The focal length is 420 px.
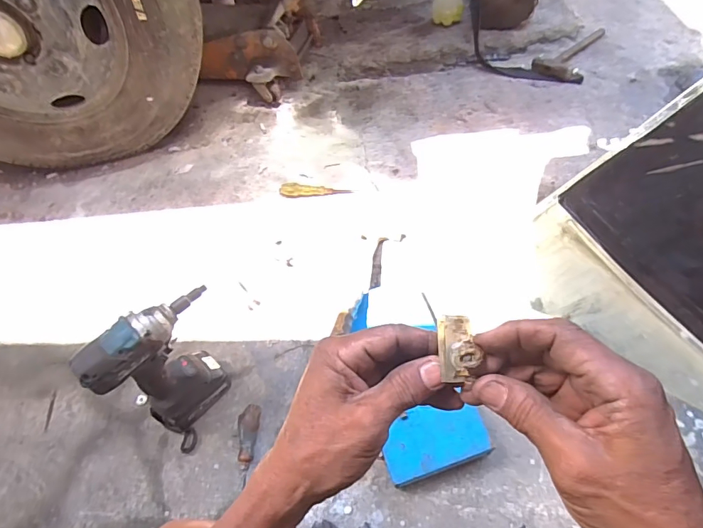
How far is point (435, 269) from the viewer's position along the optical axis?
792 millimetres

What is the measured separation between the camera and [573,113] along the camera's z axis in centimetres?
101.4

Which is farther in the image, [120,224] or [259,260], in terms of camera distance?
[120,224]

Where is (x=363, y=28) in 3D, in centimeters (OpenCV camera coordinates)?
(3.6, -71.0, 128.5)

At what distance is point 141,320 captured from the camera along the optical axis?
529 millimetres

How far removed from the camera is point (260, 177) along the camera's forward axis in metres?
0.998

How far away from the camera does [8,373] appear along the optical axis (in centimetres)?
77.7

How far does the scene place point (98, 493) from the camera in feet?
2.104

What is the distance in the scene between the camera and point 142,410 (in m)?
0.707

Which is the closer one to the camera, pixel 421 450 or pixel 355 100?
pixel 421 450

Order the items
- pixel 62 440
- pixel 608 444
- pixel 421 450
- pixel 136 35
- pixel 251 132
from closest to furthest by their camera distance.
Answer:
pixel 608 444
pixel 421 450
pixel 62 440
pixel 136 35
pixel 251 132

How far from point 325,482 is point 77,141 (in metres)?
1.047

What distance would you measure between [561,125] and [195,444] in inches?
39.41

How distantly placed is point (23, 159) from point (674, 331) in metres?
1.264

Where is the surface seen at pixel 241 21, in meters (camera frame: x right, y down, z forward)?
(-0.275, -0.604, 1.061)

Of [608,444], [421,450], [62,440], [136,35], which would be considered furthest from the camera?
[136,35]

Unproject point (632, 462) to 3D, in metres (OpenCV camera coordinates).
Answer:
(0.133, 0.094, 0.201)

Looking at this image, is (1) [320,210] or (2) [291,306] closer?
(2) [291,306]

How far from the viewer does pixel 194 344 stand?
77.0 cm

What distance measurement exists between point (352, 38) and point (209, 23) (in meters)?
0.408

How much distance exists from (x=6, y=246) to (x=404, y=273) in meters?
0.875

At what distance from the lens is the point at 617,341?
45.6 cm

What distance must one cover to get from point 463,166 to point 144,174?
753 millimetres
